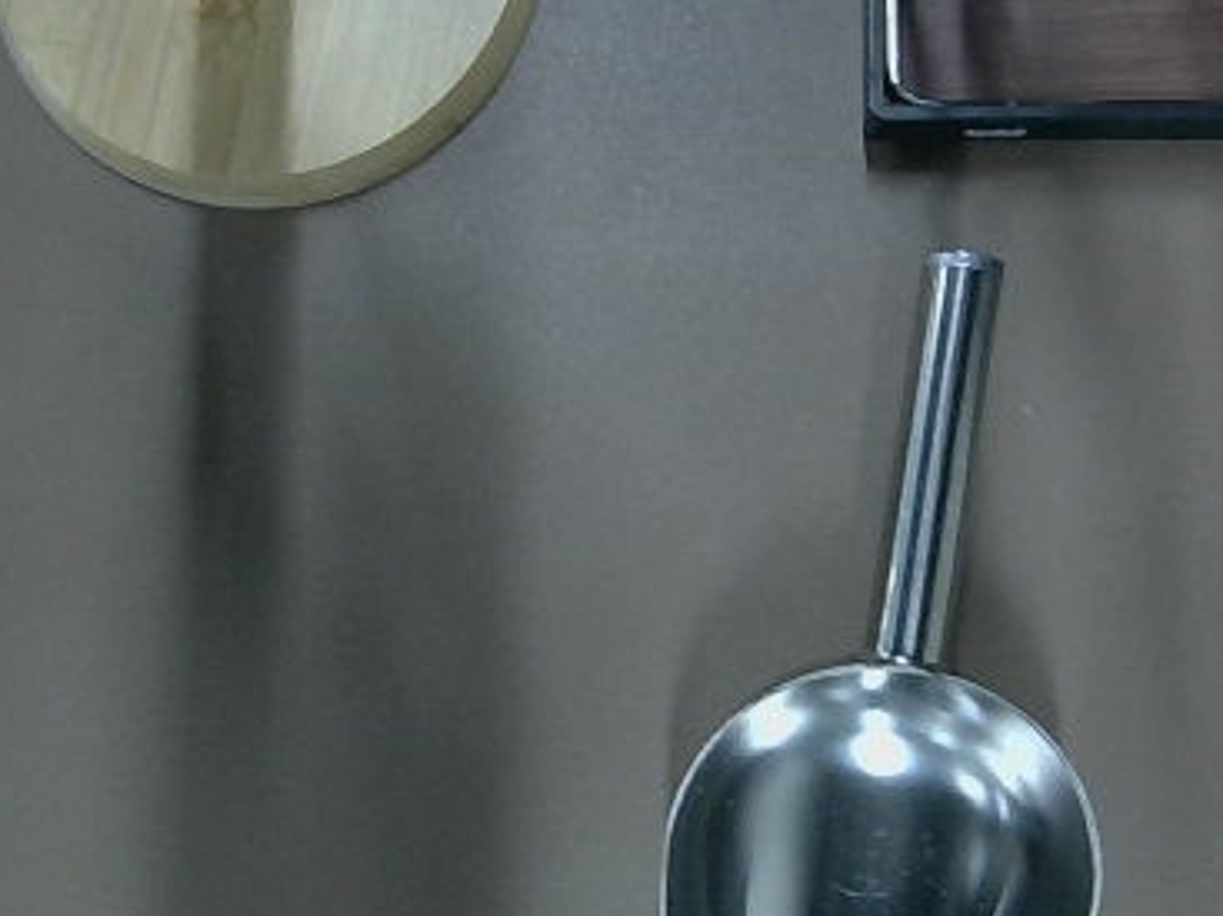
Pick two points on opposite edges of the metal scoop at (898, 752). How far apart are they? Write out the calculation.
Real size ≈ 8.0 cm
Opposite edges: (701, 752), (1061, 752)
Size in pixels = 1061 - 701 = 360 px
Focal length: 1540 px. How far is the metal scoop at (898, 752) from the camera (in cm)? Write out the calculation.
Depth = focal length · real size / size in pixels = 1540 · 8.0 / 360 = 34.2 cm
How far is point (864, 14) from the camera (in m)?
0.407
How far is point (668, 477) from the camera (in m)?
0.397
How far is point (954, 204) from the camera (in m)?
0.405
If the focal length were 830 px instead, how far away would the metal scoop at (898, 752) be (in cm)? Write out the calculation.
Depth = focal length · real size / size in pixels = 830 · 8.0 / 360 = 18.4 cm
